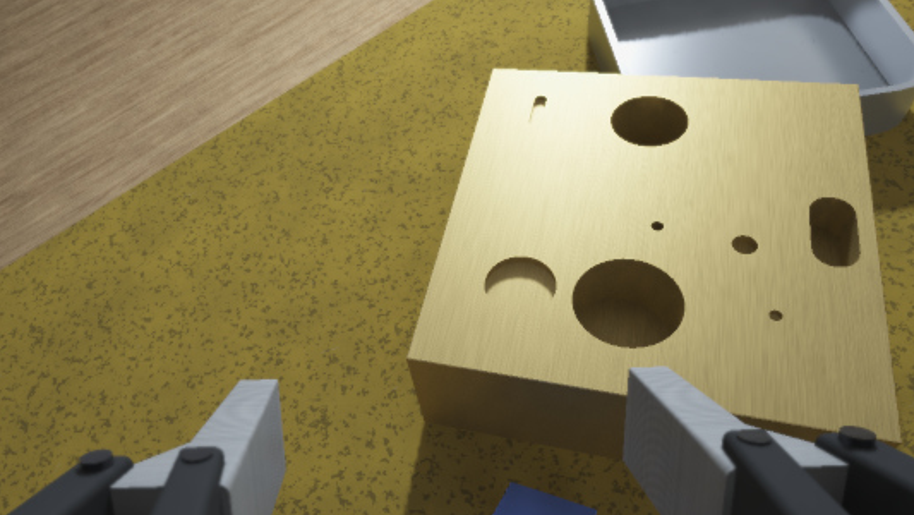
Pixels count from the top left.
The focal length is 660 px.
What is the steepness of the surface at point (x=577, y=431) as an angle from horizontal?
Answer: 90 deg
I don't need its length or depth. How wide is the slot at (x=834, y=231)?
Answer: 0.8 in
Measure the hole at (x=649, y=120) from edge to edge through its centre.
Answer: 1.7 in
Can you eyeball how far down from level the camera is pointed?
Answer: 52 deg
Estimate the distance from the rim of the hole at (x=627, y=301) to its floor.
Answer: 1.4 in
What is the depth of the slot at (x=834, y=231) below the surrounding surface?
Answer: 0.9 in
